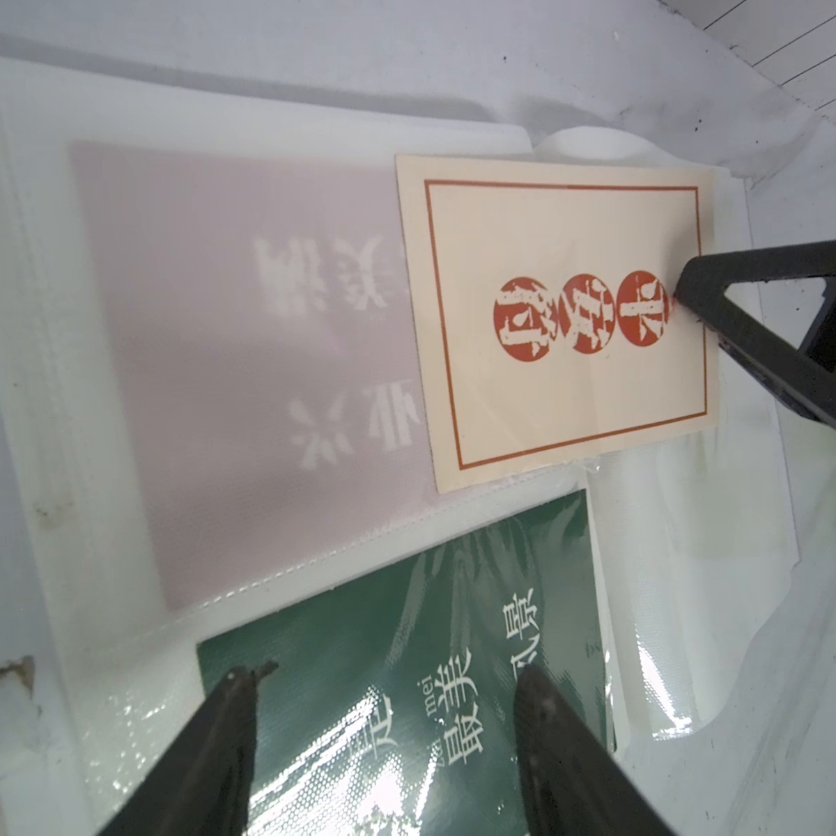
[request] how much do we translate the arm in the plane at right angles to the fingers to target the cream card near 568,361
[millimeters]
[reply] Right by 75mm, up by 27mm
[request] What's the z-distance of the cream card near 568,361 from the camera (millimeters)?
[reply] 176mm
[request] How far ahead of your fingertips is the green card near 401,654, counting only the way the gripper faces (millimeters)?
[reply] 36mm
